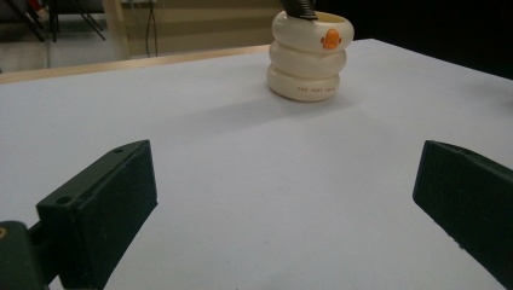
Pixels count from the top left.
In this image, the depth of the cream ribbed holder at 306,50 is roughly 0.311m.
Side to side, the width of the cream ribbed holder at 306,50 is about 0.097m.
